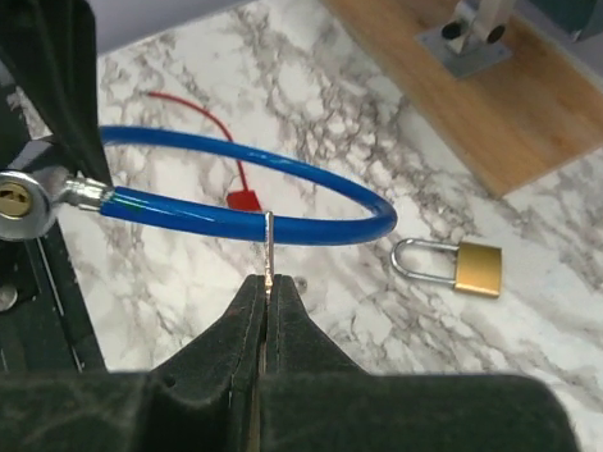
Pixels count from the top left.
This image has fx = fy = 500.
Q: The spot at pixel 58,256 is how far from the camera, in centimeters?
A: 56.9cm.
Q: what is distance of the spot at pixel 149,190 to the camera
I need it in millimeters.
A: 608mm.
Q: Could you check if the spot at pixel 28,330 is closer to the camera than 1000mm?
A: Yes.
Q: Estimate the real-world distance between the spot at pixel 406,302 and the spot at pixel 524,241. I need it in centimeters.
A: 15.5cm.
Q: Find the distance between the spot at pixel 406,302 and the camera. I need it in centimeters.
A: 52.6cm.
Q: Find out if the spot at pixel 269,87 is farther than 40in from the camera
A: No.
